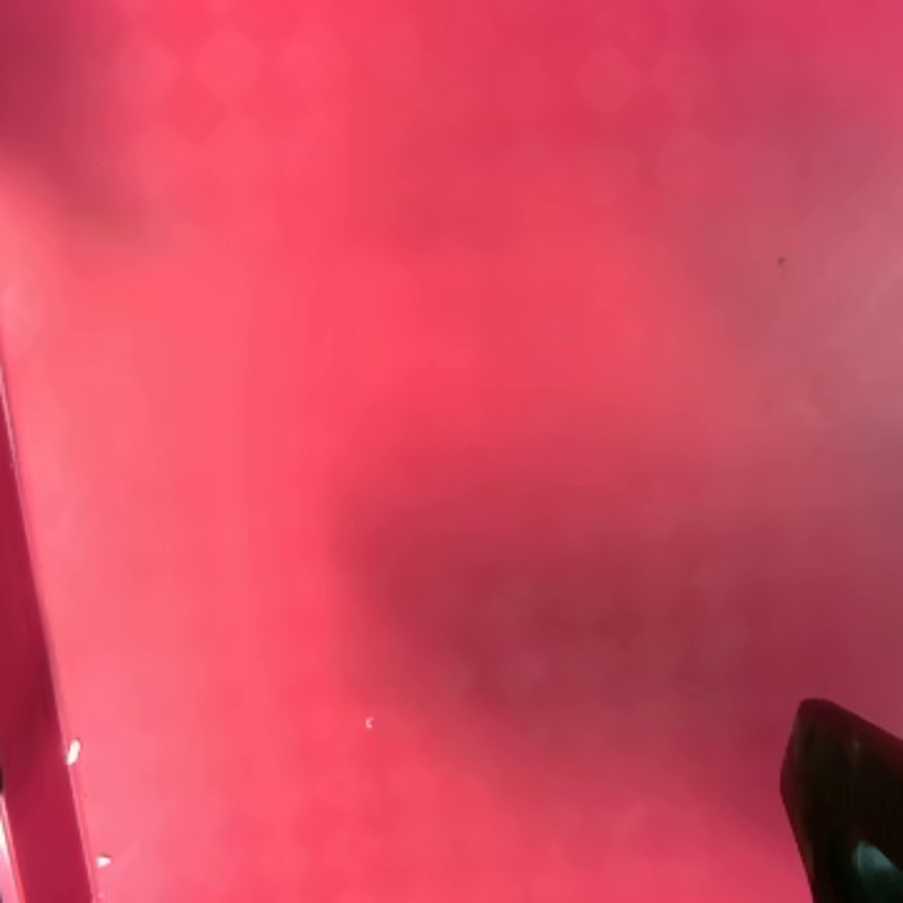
Please estimate how far the flat red serving tray near 548,377 lies ahead of the gripper tips along its pointing axis.
A. 155 mm B. 72 mm C. 50 mm D. 106 mm
Answer: D
How far do the fingertips need to slide left or right to match up with the flat red serving tray near 548,377?
A. 35 mm to the right B. 35 mm to the left
Answer: A
For the flat red serving tray near 548,377, give the up-or-down offset from the gripper's boresight in the wrist image. No need to be exact.
Answer: 5 mm up
